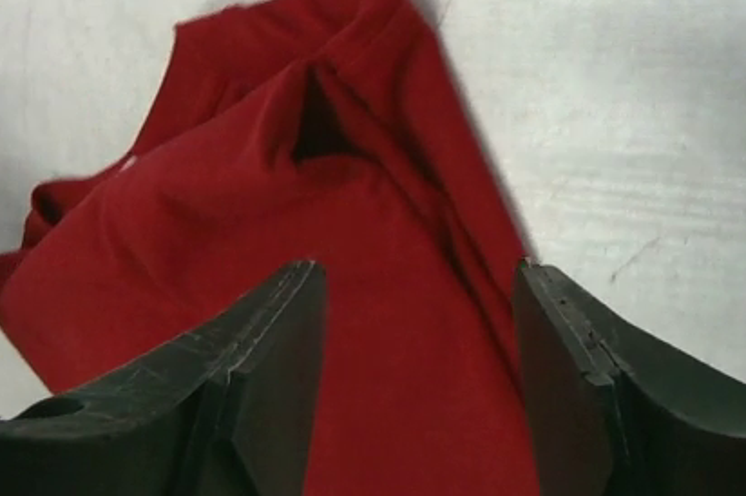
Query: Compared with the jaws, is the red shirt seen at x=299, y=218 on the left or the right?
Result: The answer is left.
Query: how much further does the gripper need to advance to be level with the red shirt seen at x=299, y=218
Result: 7.2 centimeters from the fingertips.
